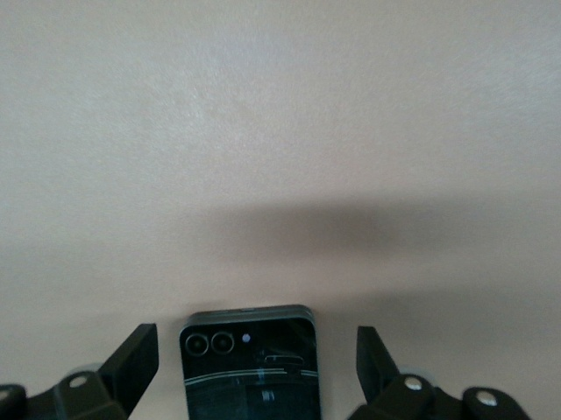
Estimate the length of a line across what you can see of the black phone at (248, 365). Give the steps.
Actual size ≈ 7.0 cm
Edge pixels: (184, 370), (316, 361)
Size in pixels = √((316 − 184)² + (370 − 361)²) = 132 px
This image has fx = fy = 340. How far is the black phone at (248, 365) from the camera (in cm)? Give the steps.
Distance = focal length × actual size / size in pixels = 340 × 7.0 / 132 = 18.0 cm
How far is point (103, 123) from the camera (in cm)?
17.7
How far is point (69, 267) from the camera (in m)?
0.19
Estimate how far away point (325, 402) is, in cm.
19.5
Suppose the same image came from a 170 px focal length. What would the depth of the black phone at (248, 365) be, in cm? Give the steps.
Distance = focal length × actual size / size in pixels = 170 × 7.0 / 132 = 9.0 cm
